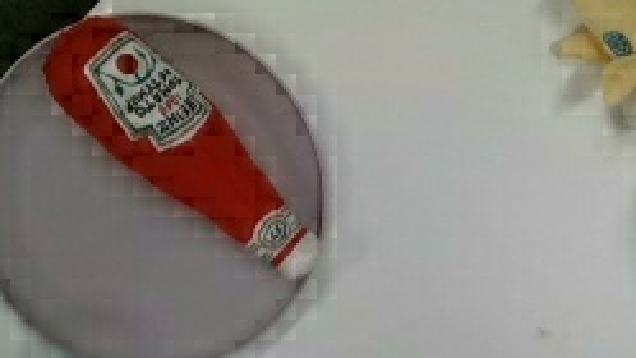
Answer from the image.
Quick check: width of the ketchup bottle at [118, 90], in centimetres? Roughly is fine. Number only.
7
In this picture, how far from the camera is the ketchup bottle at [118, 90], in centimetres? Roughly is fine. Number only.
52
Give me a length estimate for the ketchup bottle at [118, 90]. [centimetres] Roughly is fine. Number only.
23
